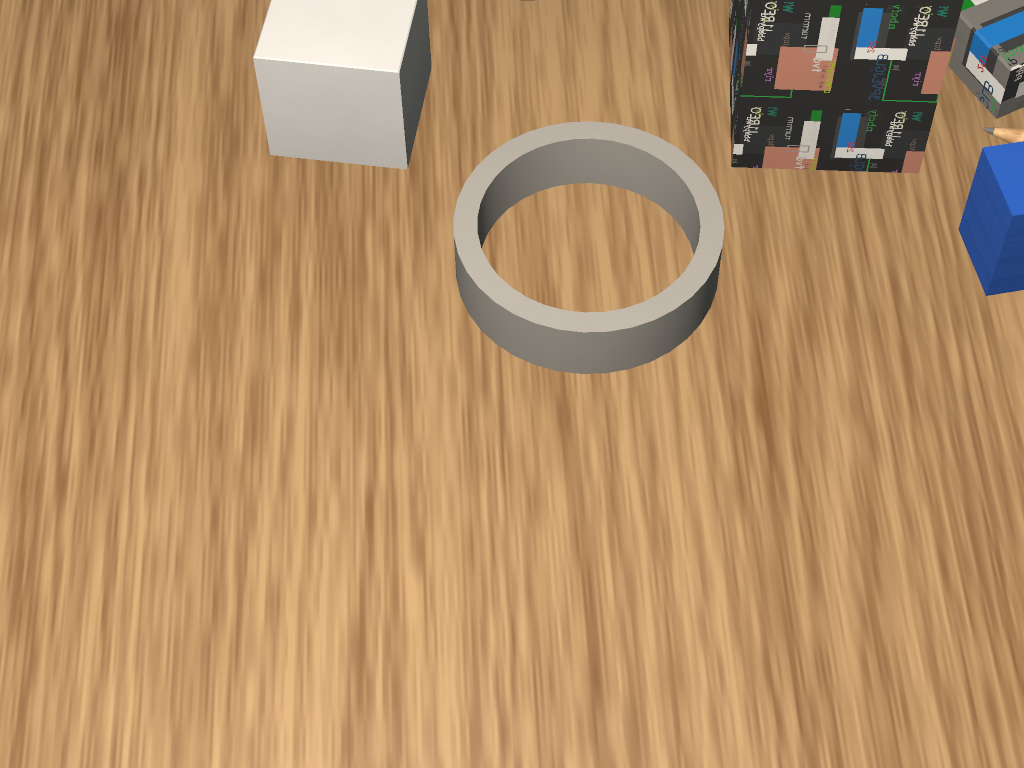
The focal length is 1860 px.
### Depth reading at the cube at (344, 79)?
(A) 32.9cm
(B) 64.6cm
(B)

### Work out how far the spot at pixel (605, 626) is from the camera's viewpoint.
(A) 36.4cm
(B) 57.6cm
(B)

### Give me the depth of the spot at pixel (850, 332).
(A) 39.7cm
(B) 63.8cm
(B)

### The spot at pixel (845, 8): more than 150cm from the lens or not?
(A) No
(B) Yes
(A)

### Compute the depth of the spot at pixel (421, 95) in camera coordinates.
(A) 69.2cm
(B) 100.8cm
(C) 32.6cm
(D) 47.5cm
(A)

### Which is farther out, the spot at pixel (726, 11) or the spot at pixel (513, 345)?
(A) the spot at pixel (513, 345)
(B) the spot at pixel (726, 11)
(B)

